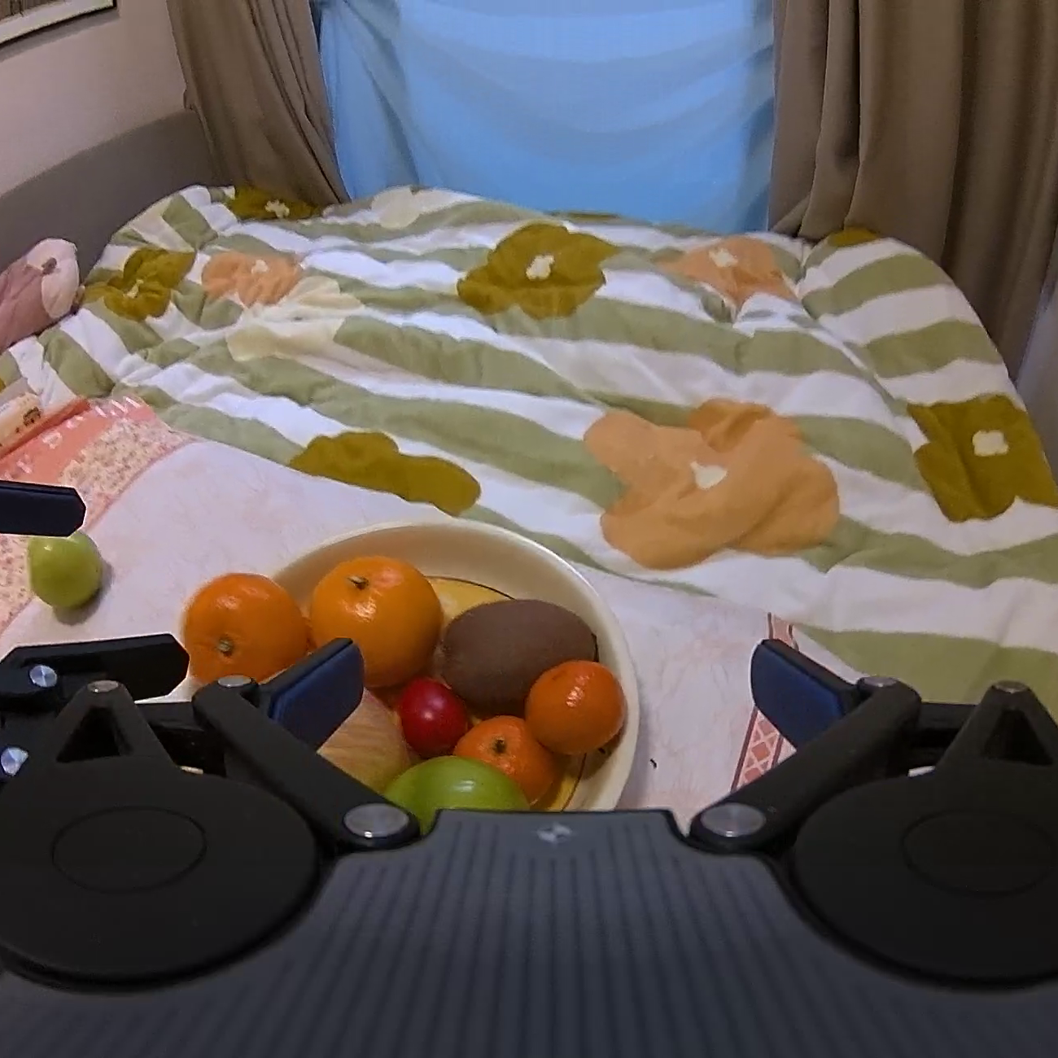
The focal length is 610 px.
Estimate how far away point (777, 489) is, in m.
0.582
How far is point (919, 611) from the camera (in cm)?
46.0
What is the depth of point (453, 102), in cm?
125.7
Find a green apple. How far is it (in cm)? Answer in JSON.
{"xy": [65, 567], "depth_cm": 28.4}
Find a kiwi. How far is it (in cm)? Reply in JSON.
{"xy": [500, 648], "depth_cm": 24.3}
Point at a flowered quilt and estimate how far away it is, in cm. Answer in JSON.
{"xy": [797, 431], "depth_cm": 63.6}
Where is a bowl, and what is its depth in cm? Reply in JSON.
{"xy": [472, 553], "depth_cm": 29.8}
